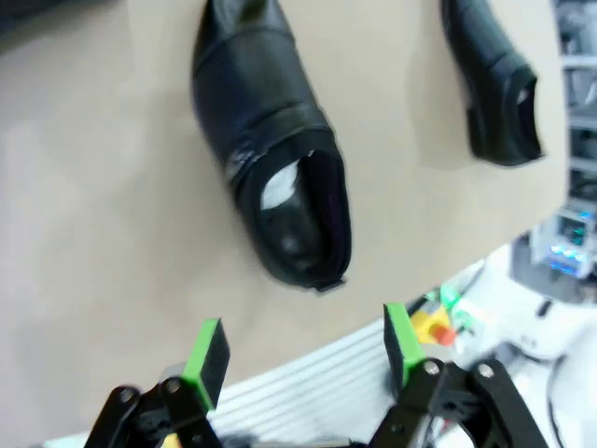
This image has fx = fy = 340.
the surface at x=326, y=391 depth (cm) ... 60.2
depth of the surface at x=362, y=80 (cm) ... 32.1
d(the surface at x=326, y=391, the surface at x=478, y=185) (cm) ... 45.8
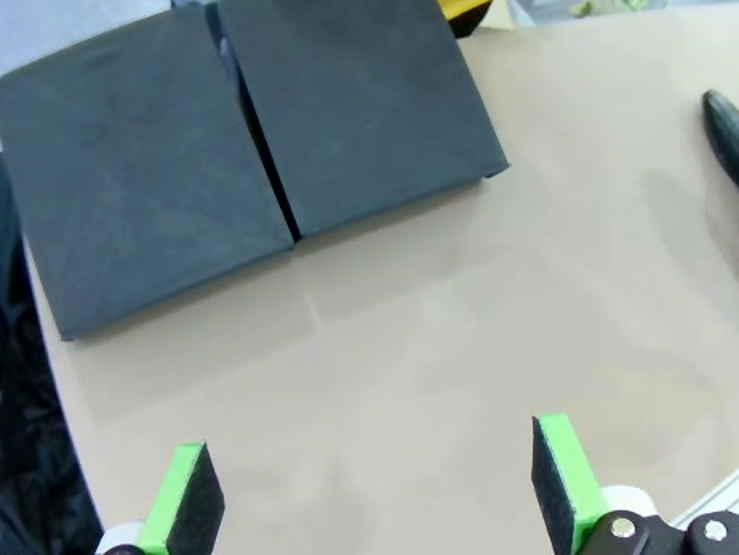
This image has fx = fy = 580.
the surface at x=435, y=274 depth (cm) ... 56.0
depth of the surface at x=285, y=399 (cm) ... 50.2
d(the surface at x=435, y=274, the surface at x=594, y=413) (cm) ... 21.0
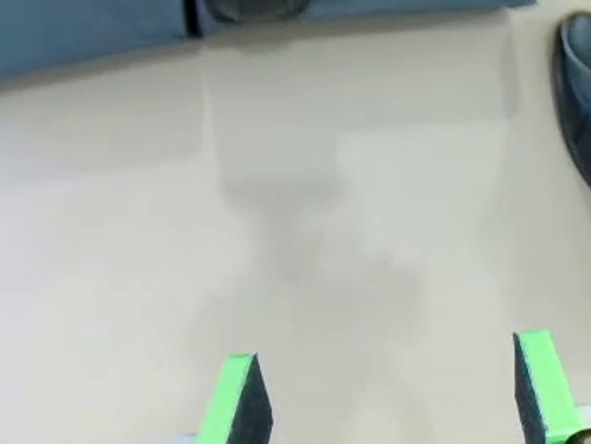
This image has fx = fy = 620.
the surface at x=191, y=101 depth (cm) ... 41.7
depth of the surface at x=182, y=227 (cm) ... 41.5
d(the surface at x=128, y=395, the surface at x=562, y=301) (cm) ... 31.5
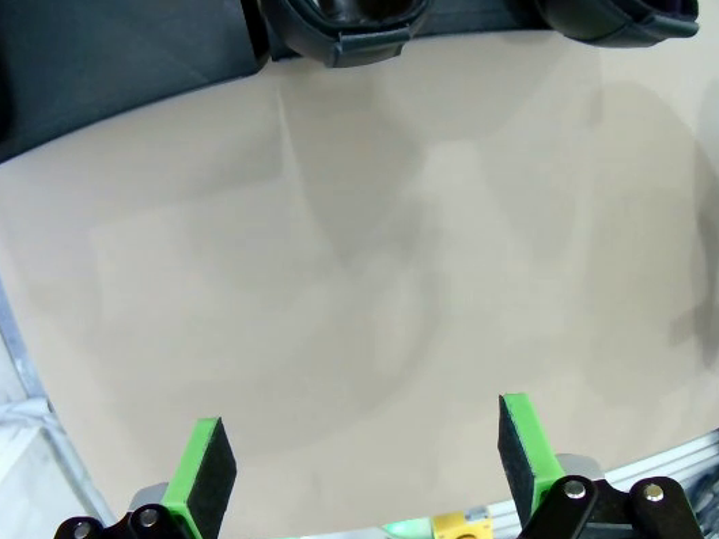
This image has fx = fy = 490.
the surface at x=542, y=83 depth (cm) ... 30.2
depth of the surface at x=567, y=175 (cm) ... 32.3
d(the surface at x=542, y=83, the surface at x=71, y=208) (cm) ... 33.7
